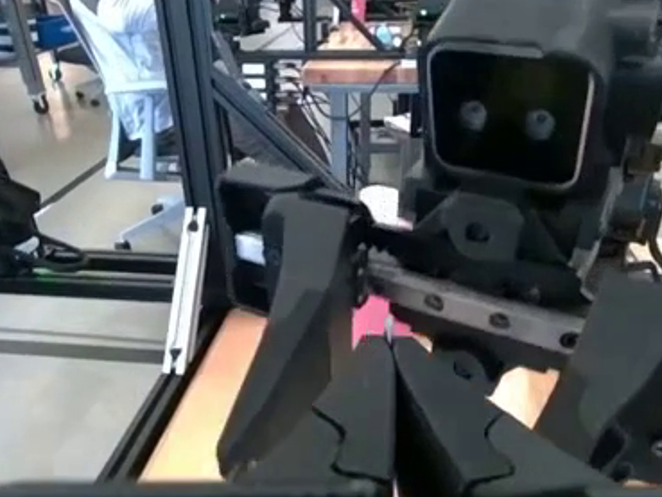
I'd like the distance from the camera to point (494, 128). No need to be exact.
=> 6 inches.
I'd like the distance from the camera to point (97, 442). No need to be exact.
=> 60 inches.
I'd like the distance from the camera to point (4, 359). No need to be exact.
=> 73 inches.
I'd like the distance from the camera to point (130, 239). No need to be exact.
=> 101 inches.
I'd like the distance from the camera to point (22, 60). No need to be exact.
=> 156 inches.
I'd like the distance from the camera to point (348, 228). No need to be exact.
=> 7 inches.
